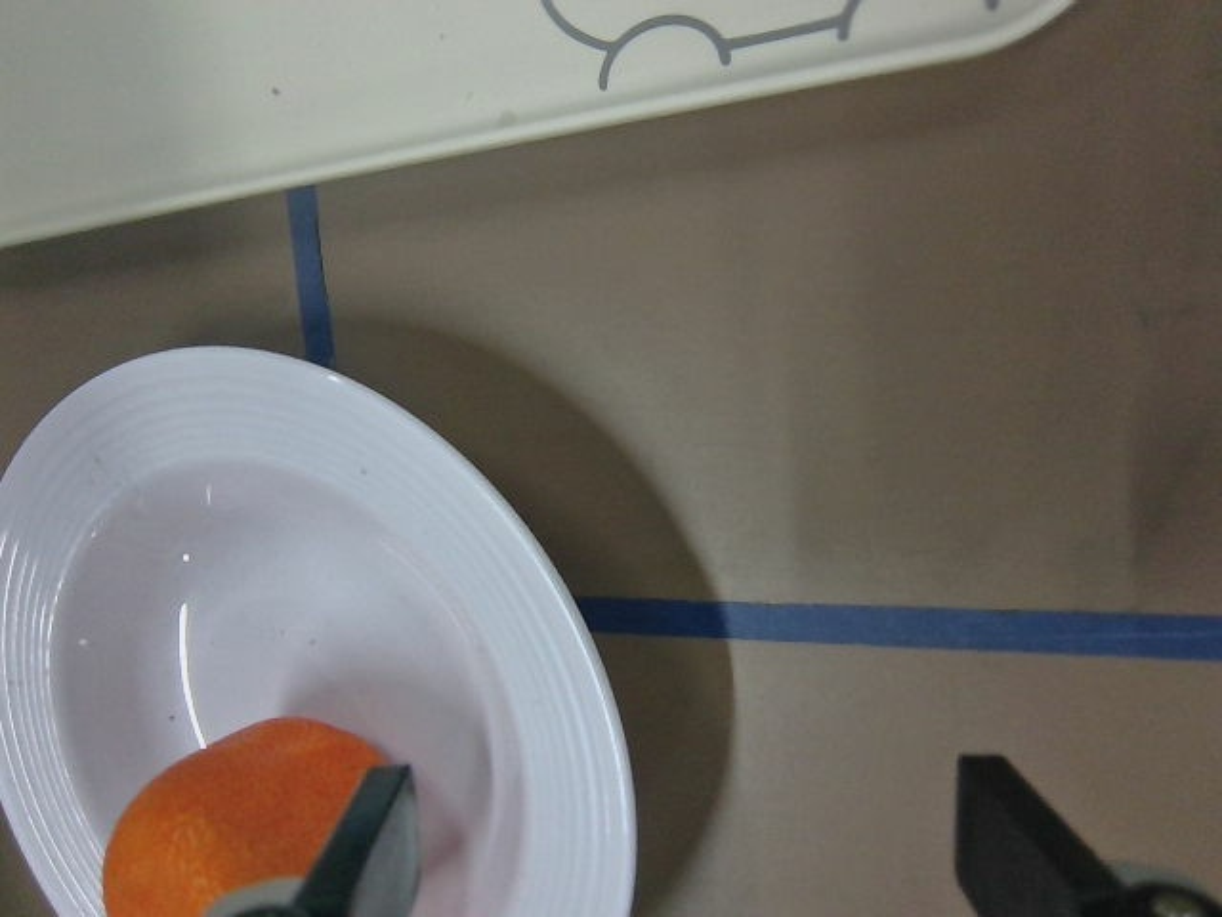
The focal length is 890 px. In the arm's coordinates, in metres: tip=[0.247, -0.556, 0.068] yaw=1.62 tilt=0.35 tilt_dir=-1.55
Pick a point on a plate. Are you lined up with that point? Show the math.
Plate: at (243, 543)
Going straight down, the gripper lands at: (756, 660)
Gap right in the picture ≈ -0.148 m
Gap up in the picture ≈ 0.025 m
Picture right, in the arm's axes = (cos(yaw), sin(yaw)) = (cos(1.62), sin(1.62)) = (-0.049, 0.999)
Picture up, in the arm's axes = (-sin(yaw), cos(yaw)) = (-0.999, -0.049)
Move = gap right × picture right + gap up × picture up = -0.148 × (-0.049, 0.999) + 0.025 × (-0.999, -0.049) = (-0.018, -0.149) m
Goal = tip + move = (0.247, -0.556) + (-0.018, -0.149) = (0.229, -0.705) m
Distance to move = √((-0.018)² + (-0.149)²) = 0.150 m
Lined up (within 0.02 m)? 0.150 ≥ 0.02, so no
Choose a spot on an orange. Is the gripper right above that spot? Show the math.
Orange: at (243, 812)
Going straight down, the gripper lands at: (756, 660)
Gap right in the picture ≈ -0.114 m
Gap up in the picture ≈ -0.030 m
Picture right, in the arm's axes = (cos(yaw), sin(yaw)) = (cos(1.62), sin(1.62)) = (-0.049, 0.999)
Picture up, in the arm's axes = (-sin(yaw), cos(yaw)) = (-0.999, -0.049)
Move = gap right × picture right + gap up × picture up = -0.114 × (-0.049, 0.999) + (-0.030) × (-0.999, -0.049) = (0.036, -0.112) m
Goal = tip + move = (0.247, -0.556) + (0.036, -0.112) = (0.283, -0.668) m
Distance to move = √(0.036² + (-0.112)²) = 0.118 m
Lined up (within 0.02 m)? 0.118 ≥ 0.02, so no
